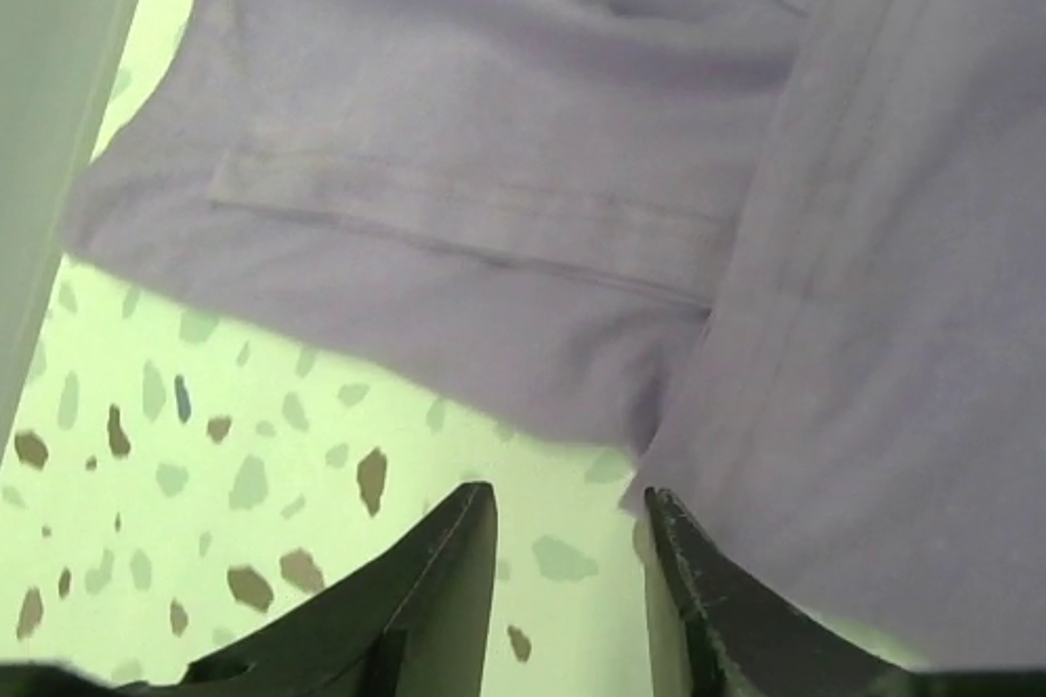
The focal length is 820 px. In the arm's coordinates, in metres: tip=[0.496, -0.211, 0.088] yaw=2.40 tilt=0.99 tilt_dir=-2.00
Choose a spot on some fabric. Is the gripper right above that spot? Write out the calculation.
Fabric: at (834, 187)
Spot straight below the gripper: (691, 483)
Gap right in the image ≈ 0.038 m
Gap up in the image ≈ 0.074 m
Image right, in the arm's axes = (cos(yaw), sin(yaw)) = (cos(2.40), sin(2.40)) = (-0.737, 0.675)
Image up, in the arm's axes = (-sin(yaw), cos(yaw)) = (-0.675, -0.737)
Move = gap right × image right + gap up × image up = 0.038 × (-0.737, 0.675) + 0.074 × (-0.675, -0.737) = (-0.078, -0.029) m
New position = tip + move = (0.496, -0.211) + (-0.078, -0.029) = (0.418, -0.240) m
Length of the move = √((-0.078)² + (-0.029)²) = 0.083 m
Lined up (within 0.02 m)? 0.083 ≥ 0.02, so no
